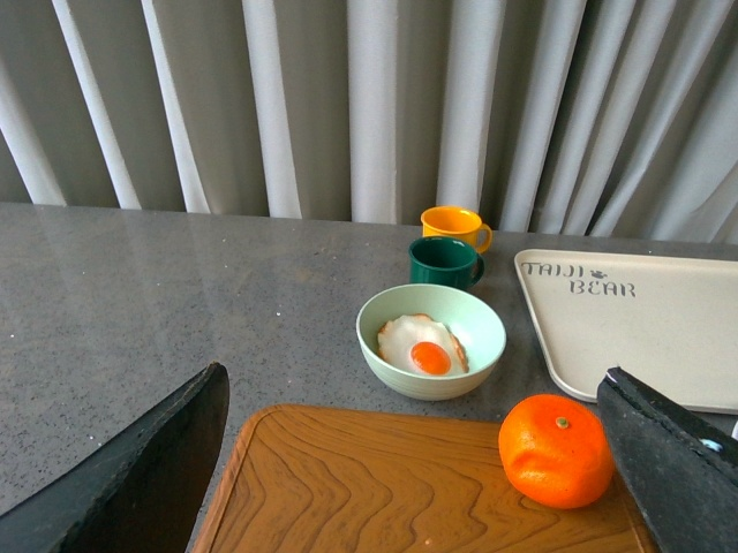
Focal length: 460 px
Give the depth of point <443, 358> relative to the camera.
41.7 cm
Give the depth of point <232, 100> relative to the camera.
65.2 cm
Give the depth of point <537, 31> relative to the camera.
54.8 cm
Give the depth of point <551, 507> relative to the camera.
30.0 cm
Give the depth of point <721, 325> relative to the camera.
50.9 cm
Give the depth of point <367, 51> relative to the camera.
56.2 cm
